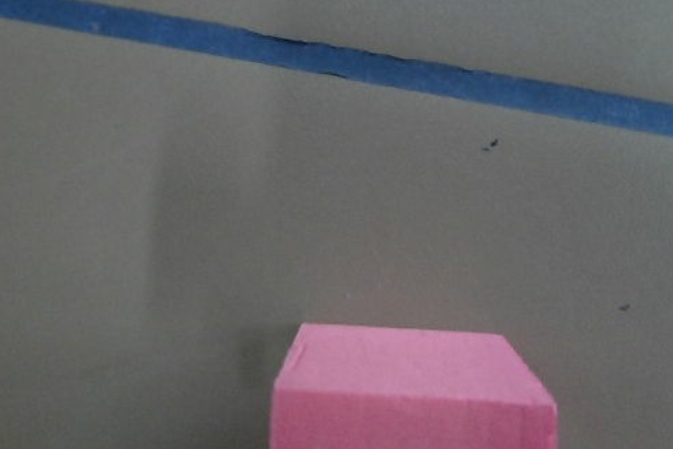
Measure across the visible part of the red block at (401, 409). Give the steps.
True span ≈ 6.1 cm
Opposite edges: (272, 409), (555, 409)
Apparent span = 555 − 272 = 283 px
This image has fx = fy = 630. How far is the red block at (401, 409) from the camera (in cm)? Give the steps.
Depth = focal length × true span / apparent span = 630 × 6.1 / 283 = 13.6 cm
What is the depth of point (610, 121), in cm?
19.7
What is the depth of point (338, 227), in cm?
19.8
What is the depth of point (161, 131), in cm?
19.9
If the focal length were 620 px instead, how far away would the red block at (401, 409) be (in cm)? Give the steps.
Depth = focal length × true span / apparent span = 620 × 6.1 / 283 = 13.4 cm
